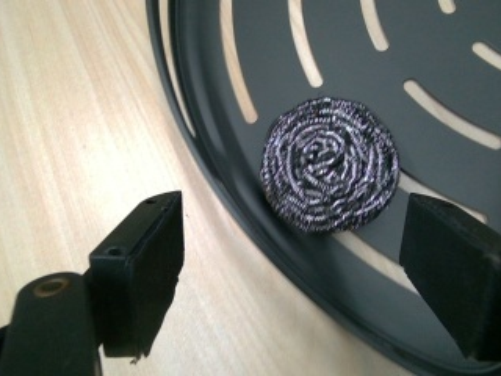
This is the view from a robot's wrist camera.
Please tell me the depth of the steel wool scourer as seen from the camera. I'd say 0.136 m.
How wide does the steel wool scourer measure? Best guess: 0.057 m.
